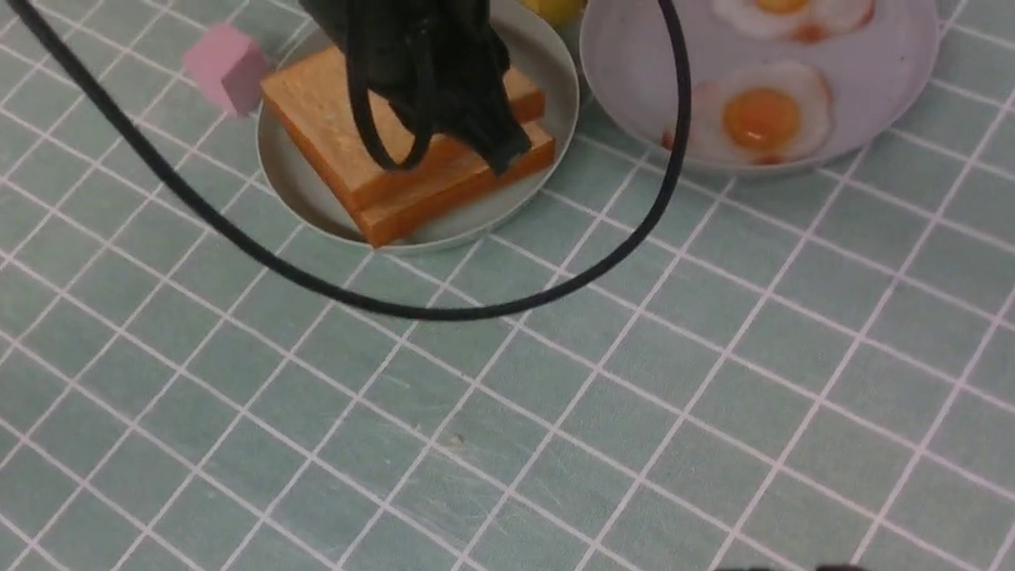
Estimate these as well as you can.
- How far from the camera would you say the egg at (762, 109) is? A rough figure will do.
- 21 in from the camera.
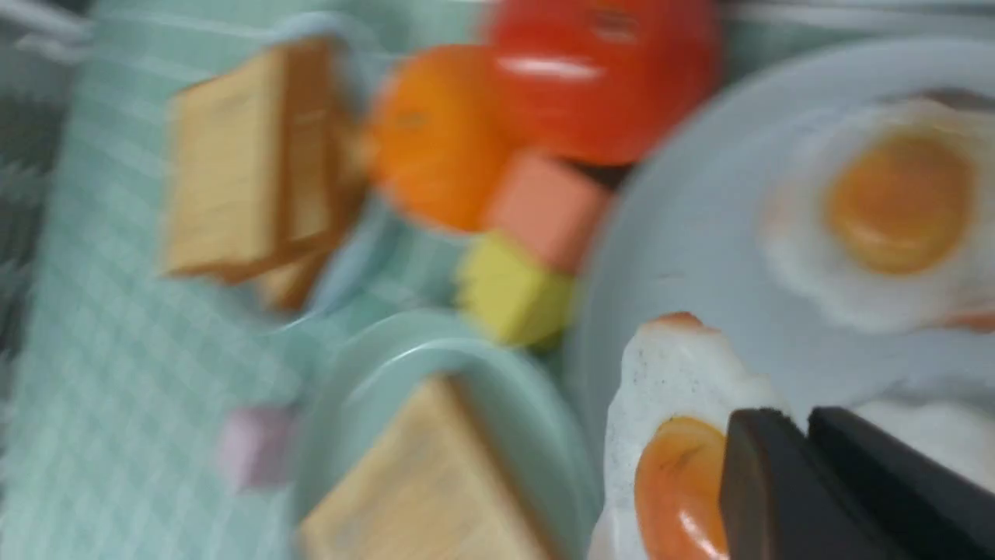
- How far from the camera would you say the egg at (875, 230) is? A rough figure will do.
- 8 in from the camera.
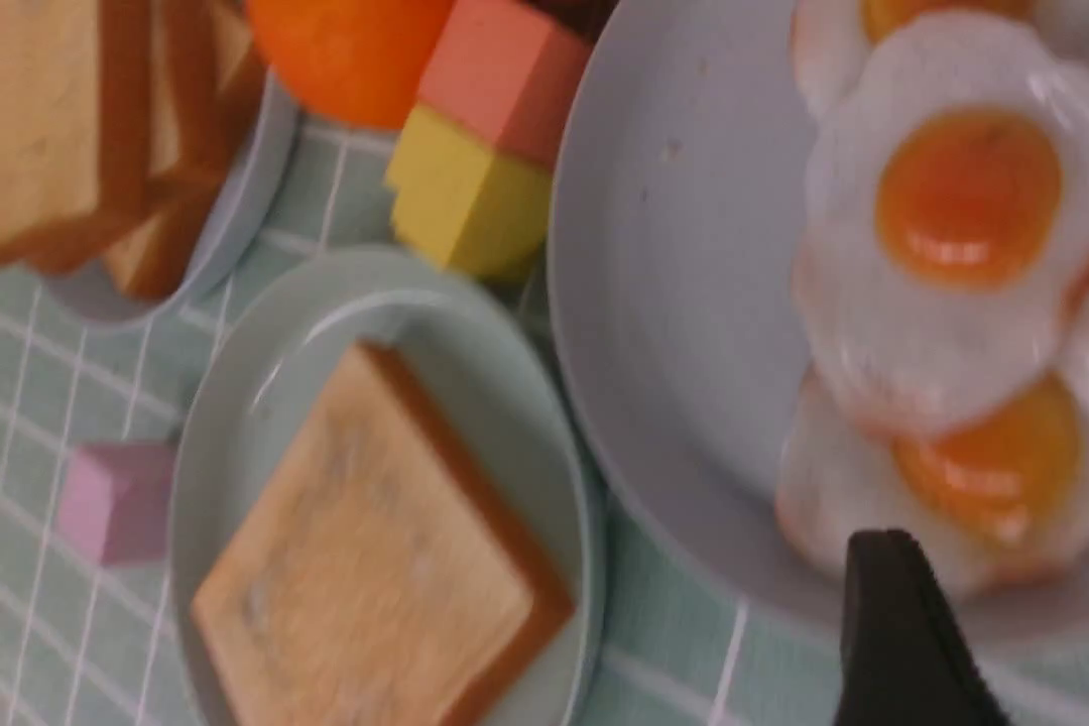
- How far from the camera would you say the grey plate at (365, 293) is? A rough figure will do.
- 12 in from the camera.
